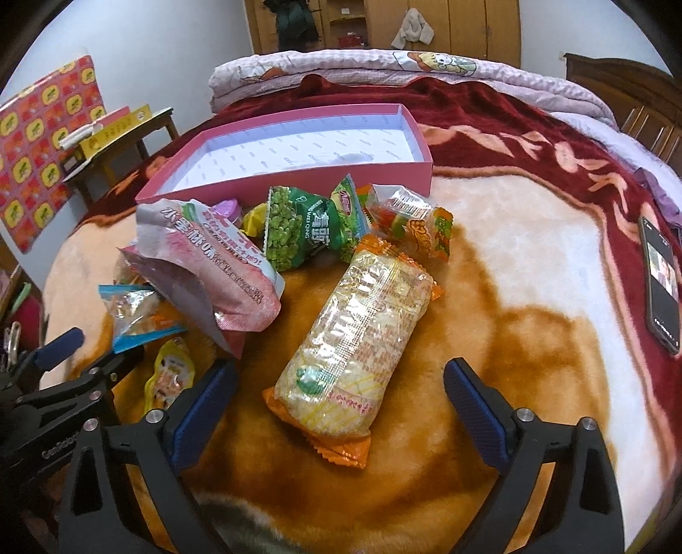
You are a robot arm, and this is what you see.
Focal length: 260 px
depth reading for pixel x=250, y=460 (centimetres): 9.2
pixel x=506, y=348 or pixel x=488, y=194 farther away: pixel x=488, y=194
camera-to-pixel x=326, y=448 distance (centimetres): 8.8
